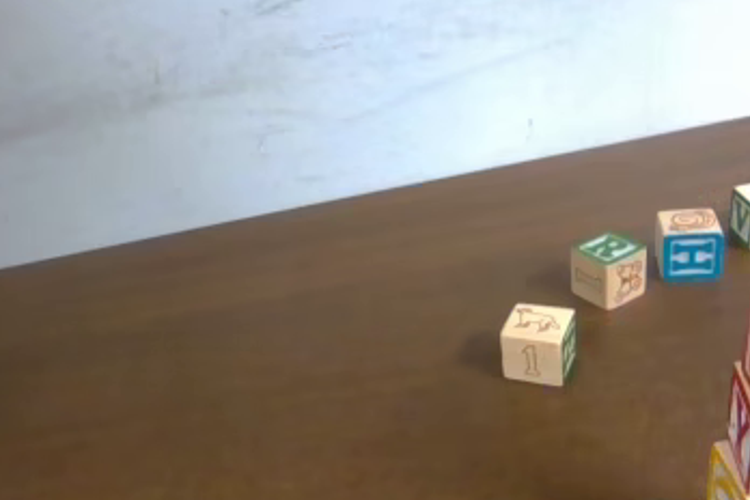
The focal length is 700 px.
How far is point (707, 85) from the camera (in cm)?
56.2
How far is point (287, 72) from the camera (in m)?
0.569
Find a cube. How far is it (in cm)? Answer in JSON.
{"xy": [539, 328], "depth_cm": 35.2}
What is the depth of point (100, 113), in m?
0.594
